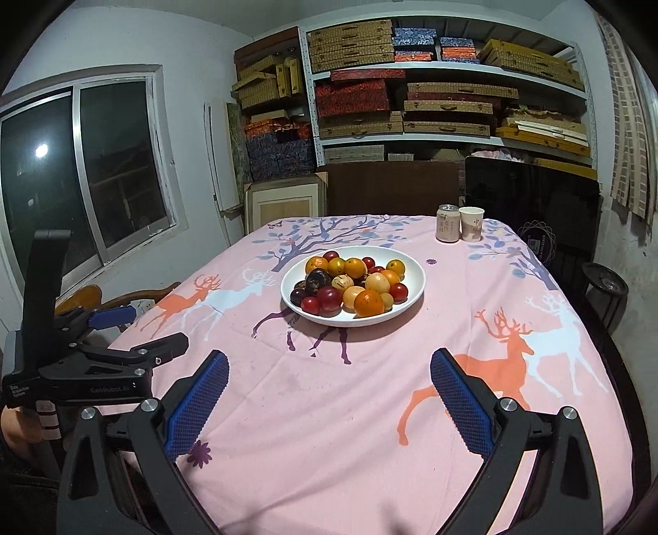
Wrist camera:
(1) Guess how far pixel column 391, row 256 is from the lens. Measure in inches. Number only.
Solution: 20
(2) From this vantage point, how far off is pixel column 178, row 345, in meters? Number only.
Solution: 0.17
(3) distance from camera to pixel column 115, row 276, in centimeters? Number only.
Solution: 97
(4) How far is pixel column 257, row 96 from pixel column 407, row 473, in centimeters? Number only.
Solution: 207
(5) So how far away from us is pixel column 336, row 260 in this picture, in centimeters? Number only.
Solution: 45
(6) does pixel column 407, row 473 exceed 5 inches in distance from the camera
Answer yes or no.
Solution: Yes
